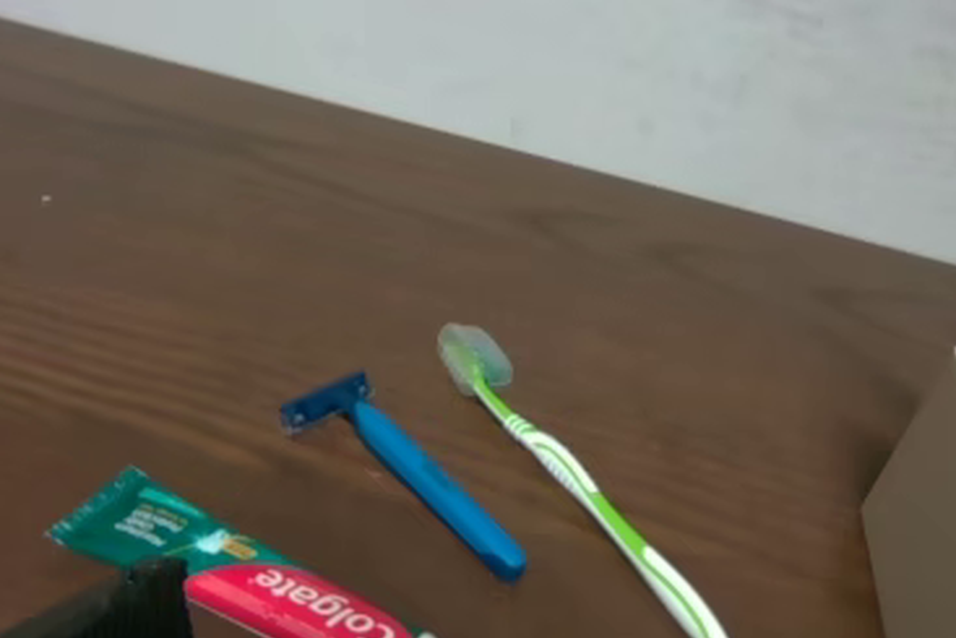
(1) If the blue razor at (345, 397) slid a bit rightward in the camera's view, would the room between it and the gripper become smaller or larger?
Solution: smaller
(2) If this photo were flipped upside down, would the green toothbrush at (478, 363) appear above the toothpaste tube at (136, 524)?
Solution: no
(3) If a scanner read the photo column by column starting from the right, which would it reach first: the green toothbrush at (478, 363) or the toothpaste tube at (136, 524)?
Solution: the green toothbrush
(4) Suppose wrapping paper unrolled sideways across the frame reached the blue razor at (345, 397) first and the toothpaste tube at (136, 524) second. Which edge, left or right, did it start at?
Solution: right
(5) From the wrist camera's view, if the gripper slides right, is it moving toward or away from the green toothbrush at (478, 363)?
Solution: away from
